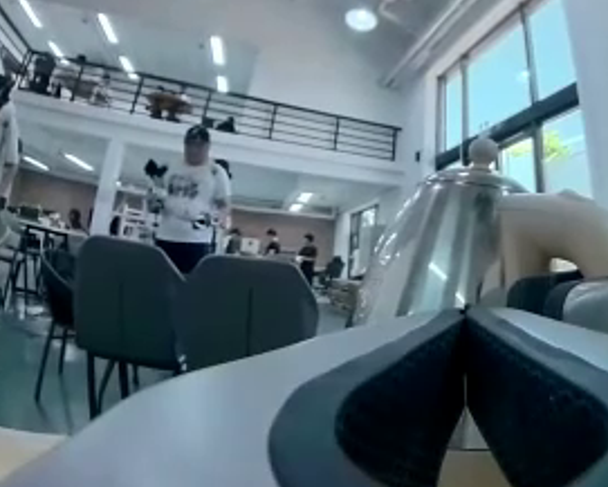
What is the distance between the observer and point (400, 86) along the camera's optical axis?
6.379m

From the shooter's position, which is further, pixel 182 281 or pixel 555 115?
pixel 555 115

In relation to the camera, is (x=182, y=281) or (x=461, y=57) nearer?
(x=182, y=281)

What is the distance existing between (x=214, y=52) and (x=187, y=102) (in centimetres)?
139.9

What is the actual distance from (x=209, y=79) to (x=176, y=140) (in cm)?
237.9

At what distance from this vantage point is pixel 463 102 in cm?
486.8

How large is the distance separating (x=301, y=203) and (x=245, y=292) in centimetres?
619.5

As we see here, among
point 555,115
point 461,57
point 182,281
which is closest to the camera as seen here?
point 182,281

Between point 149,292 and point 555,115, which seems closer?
point 149,292

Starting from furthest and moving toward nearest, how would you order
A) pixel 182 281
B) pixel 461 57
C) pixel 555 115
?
pixel 461 57, pixel 555 115, pixel 182 281

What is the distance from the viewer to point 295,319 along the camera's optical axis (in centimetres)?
115.7

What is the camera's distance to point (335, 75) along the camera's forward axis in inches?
244.14

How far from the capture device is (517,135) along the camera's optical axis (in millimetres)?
3574

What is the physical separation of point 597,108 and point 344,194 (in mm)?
5177

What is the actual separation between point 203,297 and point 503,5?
5.024m

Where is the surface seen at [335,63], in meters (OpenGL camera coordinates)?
(0.425, 3.480, -6.181)

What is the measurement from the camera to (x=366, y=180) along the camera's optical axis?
6.349 m

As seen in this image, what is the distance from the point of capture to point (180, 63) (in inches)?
280.45

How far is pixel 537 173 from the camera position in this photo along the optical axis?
3238 millimetres

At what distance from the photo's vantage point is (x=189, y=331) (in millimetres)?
1154

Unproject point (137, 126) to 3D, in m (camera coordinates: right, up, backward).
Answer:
(-2.828, 1.722, -5.638)

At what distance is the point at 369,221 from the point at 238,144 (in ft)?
9.600

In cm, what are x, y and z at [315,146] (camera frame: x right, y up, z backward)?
(14.3, 170.2, -611.3)
